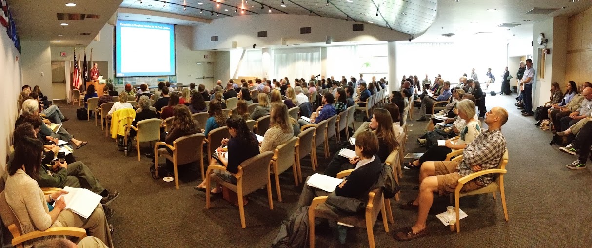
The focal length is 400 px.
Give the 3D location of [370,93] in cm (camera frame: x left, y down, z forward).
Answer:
(-223, -92, 1197)

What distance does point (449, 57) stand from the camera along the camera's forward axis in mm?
22266

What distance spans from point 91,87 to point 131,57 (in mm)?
8869

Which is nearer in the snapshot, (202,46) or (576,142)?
(576,142)

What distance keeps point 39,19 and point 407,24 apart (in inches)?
460

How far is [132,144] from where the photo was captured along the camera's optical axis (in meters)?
7.35

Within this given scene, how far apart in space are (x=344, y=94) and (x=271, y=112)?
3501mm

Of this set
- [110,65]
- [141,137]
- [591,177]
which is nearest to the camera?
[591,177]

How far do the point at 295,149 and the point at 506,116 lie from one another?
2580mm

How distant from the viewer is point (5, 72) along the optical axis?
236 inches

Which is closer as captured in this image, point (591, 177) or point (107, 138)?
point (591, 177)

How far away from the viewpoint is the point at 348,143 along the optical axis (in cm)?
537

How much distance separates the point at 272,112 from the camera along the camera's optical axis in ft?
15.8

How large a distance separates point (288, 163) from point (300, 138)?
536 mm

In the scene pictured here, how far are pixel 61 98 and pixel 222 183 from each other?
1659 cm

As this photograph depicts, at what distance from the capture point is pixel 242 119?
162 inches

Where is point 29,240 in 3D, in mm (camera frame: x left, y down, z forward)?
(1852, 810, 2785)

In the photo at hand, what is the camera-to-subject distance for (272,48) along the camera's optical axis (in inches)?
846

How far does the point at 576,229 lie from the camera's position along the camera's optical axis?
3.79m

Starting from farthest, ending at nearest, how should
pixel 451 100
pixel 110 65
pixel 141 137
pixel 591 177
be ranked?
pixel 110 65
pixel 451 100
pixel 141 137
pixel 591 177

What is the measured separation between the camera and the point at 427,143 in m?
6.88

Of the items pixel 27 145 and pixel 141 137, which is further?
pixel 141 137

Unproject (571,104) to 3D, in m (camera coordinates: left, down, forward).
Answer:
(-5.66, -0.41, 8.24)
